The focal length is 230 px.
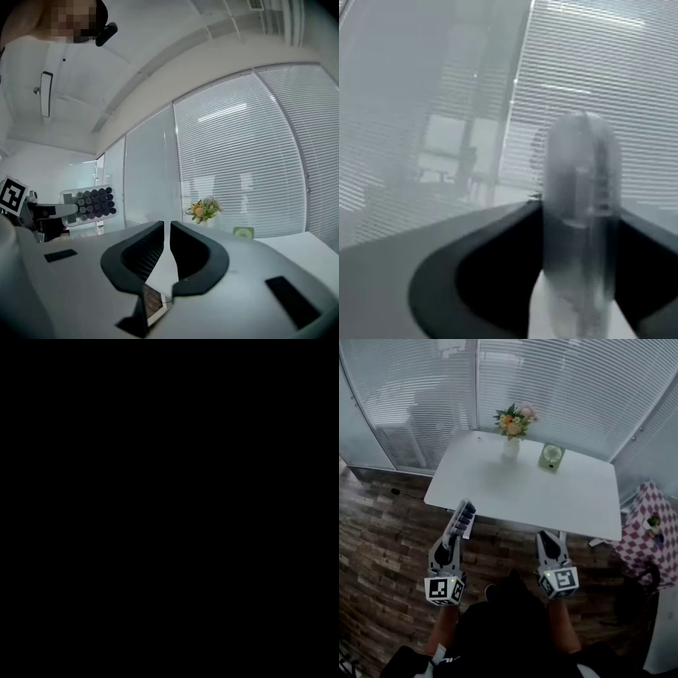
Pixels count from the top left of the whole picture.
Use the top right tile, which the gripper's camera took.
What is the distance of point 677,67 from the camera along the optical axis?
79.7 cm

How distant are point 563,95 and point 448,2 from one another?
70.1 centimetres

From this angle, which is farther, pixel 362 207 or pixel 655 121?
pixel 362 207

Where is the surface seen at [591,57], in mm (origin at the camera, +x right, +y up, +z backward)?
(344, 465, -845)

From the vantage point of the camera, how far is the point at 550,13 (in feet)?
2.77

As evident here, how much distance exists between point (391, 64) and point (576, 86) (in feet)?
2.68

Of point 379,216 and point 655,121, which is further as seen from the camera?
point 379,216

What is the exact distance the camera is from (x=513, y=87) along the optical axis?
0.89m

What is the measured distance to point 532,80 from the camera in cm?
88.2

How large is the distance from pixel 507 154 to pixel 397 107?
0.50 meters

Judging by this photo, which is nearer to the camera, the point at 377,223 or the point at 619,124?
the point at 619,124

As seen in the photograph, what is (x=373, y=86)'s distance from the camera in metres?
0.95

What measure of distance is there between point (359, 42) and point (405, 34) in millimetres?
249

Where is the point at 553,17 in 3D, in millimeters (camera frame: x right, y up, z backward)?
(177, 658, -845)

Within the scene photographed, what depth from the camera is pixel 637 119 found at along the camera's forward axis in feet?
2.78

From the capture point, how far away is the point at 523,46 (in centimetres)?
87.3

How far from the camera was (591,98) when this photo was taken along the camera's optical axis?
0.86 meters
